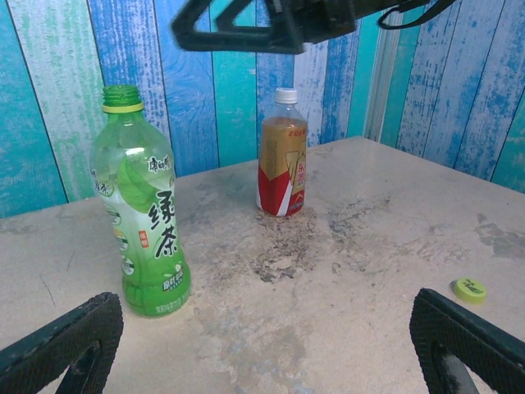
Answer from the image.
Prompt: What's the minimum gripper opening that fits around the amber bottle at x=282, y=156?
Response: I'd estimate 2.6 in.

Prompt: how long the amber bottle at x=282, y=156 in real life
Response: 6.7 in or so.

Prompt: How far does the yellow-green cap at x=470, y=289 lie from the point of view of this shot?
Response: It's about 13.7 in away.

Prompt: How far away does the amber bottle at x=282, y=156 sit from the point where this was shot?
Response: Somewhere near 17.5 in.

